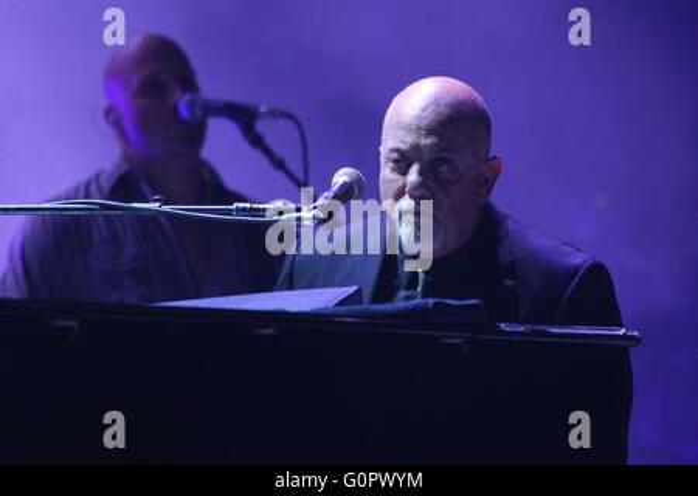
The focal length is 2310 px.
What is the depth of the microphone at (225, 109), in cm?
837.5
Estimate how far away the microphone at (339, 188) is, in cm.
472.3
